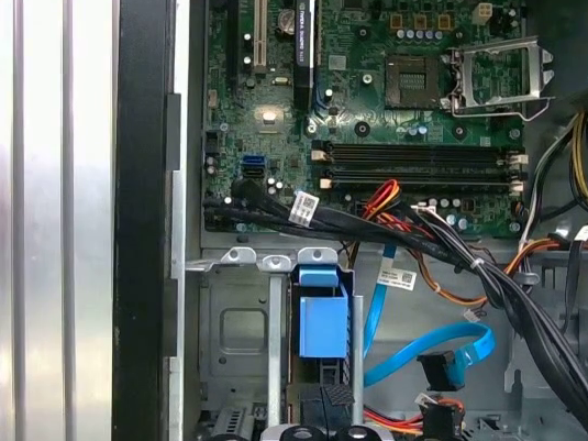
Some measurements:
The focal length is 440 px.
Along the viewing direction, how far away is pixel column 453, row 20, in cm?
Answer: 34.1 centimetres.
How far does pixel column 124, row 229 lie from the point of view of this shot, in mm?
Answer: 172 millimetres.
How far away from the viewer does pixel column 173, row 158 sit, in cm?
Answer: 17.9 centimetres.
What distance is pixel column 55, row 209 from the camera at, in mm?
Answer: 345 millimetres.
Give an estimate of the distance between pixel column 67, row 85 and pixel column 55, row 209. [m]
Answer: 0.100 metres.
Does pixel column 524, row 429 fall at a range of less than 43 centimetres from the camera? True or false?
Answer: True.
